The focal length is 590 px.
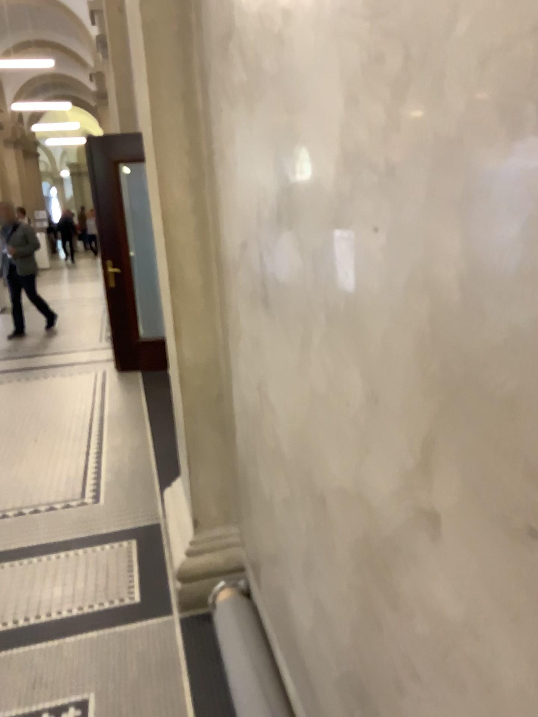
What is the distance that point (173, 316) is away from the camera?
210cm

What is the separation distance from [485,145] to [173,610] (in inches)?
85.4

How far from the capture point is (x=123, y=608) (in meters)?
2.33

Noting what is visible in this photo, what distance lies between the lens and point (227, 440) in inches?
87.9

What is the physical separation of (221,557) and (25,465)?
6.54 ft

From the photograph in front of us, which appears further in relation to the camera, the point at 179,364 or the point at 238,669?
the point at 179,364

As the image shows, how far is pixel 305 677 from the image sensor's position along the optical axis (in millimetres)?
1455

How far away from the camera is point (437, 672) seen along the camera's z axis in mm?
745

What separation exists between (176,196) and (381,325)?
4.64ft

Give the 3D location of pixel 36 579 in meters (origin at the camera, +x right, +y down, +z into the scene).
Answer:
(-1.00, 0.96, 2.55)

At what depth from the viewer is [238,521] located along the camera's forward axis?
2.24 meters

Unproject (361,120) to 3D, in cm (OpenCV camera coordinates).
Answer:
(12, -31, 78)

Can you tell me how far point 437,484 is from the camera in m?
0.69

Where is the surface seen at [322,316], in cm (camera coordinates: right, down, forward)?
(9, -7, 102)

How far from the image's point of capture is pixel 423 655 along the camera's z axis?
781 millimetres

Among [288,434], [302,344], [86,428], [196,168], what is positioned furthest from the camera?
[86,428]

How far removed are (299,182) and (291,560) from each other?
2.96ft

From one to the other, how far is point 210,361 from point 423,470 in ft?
4.94

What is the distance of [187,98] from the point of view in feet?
6.47

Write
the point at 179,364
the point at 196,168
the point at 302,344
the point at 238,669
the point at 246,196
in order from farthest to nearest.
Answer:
1. the point at 179,364
2. the point at 196,168
3. the point at 238,669
4. the point at 246,196
5. the point at 302,344

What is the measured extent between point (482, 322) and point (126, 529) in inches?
105

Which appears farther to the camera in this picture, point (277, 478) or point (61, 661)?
point (61, 661)

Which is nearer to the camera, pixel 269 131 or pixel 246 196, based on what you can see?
pixel 269 131
